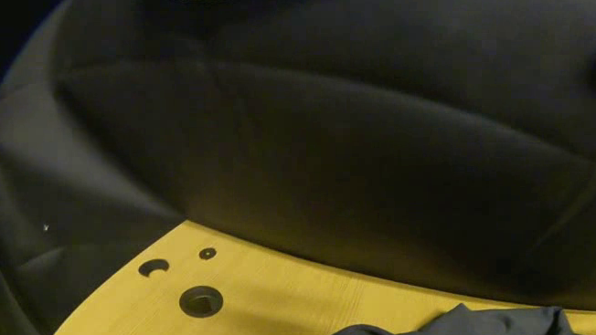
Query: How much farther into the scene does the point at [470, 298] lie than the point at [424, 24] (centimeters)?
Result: The gap is 12.4 cm.
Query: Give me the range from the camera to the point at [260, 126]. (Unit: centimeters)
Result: The depth is 25.1 cm.
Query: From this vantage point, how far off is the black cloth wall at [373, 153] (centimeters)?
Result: Looks like 22.0 cm.
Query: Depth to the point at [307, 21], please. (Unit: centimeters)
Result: Roughly 18.6 cm.
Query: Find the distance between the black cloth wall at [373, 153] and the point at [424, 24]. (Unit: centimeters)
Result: About 11.6 cm.
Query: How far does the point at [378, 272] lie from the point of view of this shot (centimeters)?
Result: The camera is 31.1 cm from the point at [378, 272].
